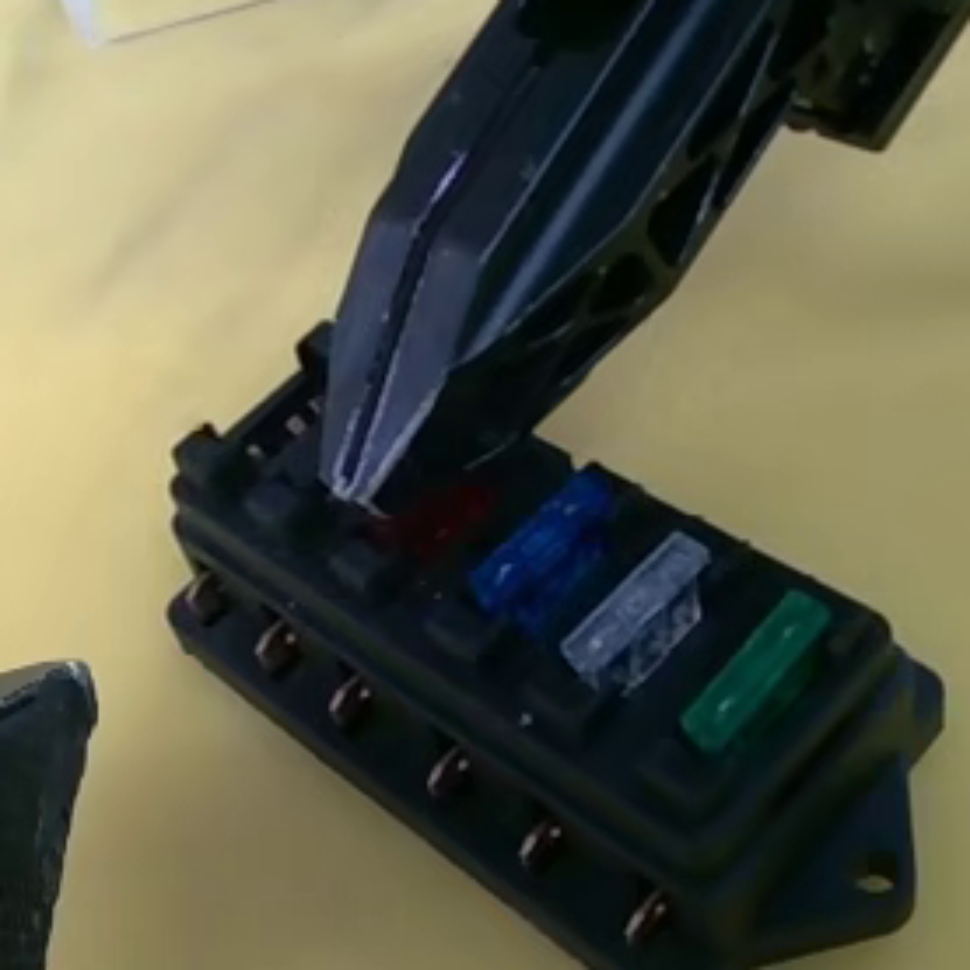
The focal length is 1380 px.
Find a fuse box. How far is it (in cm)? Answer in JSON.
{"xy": [642, 723], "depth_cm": 14.3}
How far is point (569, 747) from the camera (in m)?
0.14
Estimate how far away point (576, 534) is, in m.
0.15
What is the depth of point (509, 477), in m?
0.17
